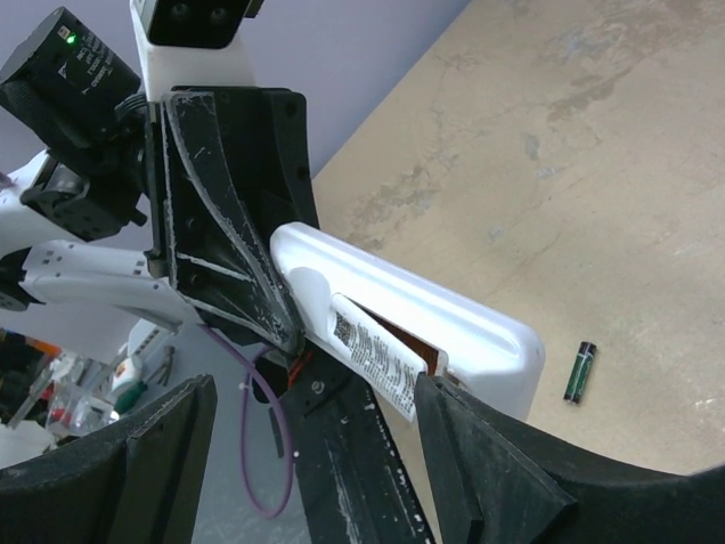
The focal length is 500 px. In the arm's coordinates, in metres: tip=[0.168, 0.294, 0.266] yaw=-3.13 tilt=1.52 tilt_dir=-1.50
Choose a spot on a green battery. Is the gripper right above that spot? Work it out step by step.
Green battery: pixel (585, 352)
Spot straight below the gripper: (629, 512)
Offset right in the picture ≈ 0.010 m, after correcting for the viewing angle (in raw pixels, the point is left of the landing spot)
Offset up in the picture ≈ 0.100 m
Picture right, in the arm's axes = (cos(yaw), sin(yaw)) = (cos(-3.13), sin(-3.13)) = (-1.000, -0.012)
Picture up, in the arm's axes = (-sin(yaw), cos(yaw)) = (0.012, -1.000)
Move = offset right · picture right + offset up · picture up = 0.010 · (-1.000, -0.012) + 0.100 · (0.012, -1.000) = (-0.009, -0.100) m
Target = tip + move = (0.168, 0.294) + (-0.009, -0.100) = (0.159, 0.194) m
Length of the move = √((-0.009)² + (-0.100)²) = 0.100 m
Lined up (within 0.02 m)? 0.100 ≥ 0.02, so no
